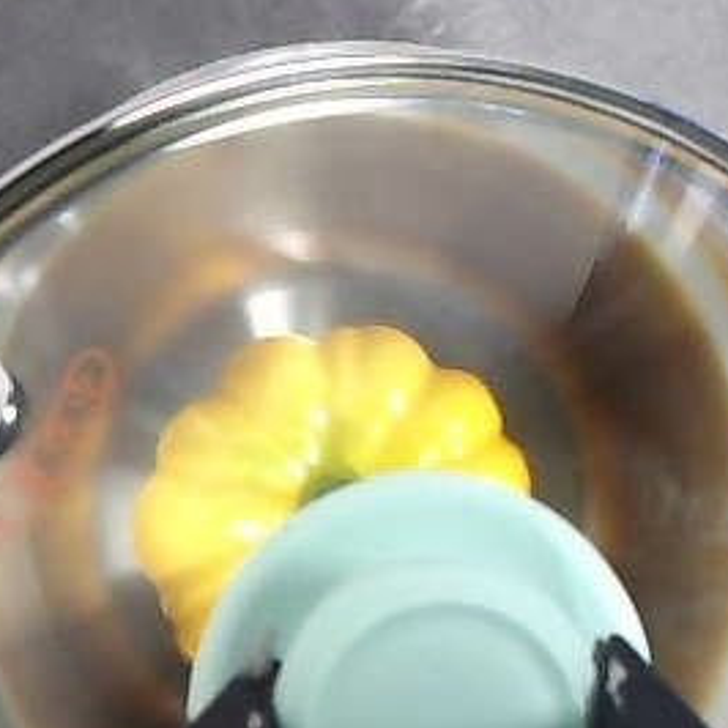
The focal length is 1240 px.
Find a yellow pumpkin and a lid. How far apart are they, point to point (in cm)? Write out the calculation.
Yellow pumpkin: pixel (305, 417), depth: about 16.8 cm
Lid: pixel (313, 277), depth: about 17.1 cm
Difference across the image: about 1.9 cm
Depth difference = 17.1 - 16.8 = 0.3 cm
Distance = sqrt(difference across the image^2 + depth difference^2) = sqrt(1.9^2 + 0.3^2) = 1.9 cm
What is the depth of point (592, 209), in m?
0.171
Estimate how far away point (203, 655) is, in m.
0.126
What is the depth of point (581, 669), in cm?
10.7
